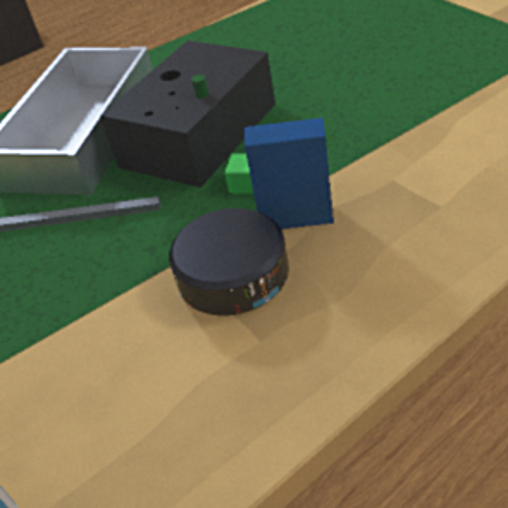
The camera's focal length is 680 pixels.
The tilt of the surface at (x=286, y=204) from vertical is 0 deg.
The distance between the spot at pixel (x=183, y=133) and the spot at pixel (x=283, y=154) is 10.9 centimetres.
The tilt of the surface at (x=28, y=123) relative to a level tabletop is 90 deg.
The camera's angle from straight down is 47 deg.
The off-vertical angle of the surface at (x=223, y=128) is 0 deg.
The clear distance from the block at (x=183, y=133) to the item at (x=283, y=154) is 6.8 centimetres.
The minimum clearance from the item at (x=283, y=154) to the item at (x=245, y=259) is 0.8 centimetres.
